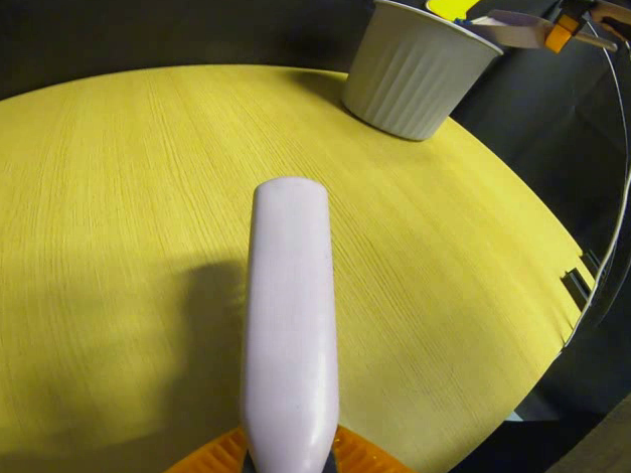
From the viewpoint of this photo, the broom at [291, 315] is 12 cm away.
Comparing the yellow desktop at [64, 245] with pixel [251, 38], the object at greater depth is pixel [251, 38].
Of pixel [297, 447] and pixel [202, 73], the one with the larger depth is pixel [202, 73].
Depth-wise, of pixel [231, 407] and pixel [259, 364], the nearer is pixel [259, 364].
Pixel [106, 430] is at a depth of 13 cm.
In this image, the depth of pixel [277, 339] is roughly 11 cm.
